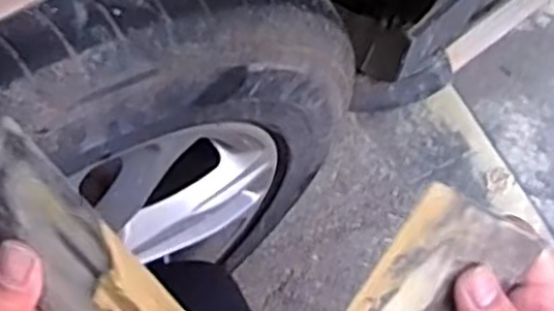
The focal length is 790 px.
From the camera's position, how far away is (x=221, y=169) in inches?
26.61

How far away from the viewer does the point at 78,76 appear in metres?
0.412

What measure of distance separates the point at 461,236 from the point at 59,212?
0.523 ft

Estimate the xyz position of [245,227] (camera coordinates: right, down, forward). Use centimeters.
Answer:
(-3.3, 7.6, 81.9)

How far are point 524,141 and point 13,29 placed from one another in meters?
0.974

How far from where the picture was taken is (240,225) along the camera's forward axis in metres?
0.810

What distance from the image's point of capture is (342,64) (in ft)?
2.095

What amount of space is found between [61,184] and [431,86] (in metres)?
0.657

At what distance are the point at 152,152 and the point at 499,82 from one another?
0.852m

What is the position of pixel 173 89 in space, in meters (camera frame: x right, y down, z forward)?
(-0.062, -0.039, 0.466)

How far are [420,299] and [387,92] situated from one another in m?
0.534

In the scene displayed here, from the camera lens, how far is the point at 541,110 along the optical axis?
4.074 ft

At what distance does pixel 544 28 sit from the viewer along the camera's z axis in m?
1.299

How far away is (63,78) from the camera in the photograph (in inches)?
16.02

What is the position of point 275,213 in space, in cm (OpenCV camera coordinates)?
(-0.2, 6.1, 82.6)

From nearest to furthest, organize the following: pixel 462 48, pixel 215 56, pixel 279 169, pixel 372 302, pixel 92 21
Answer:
pixel 372 302, pixel 92 21, pixel 215 56, pixel 279 169, pixel 462 48

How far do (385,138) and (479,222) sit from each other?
0.906 meters

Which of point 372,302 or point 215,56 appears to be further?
point 215,56

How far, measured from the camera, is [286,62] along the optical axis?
0.545 m

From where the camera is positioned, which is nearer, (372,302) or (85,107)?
(372,302)

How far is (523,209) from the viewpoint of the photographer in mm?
1180

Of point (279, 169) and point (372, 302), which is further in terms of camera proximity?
point (279, 169)

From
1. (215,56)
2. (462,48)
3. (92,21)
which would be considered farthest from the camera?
(462,48)
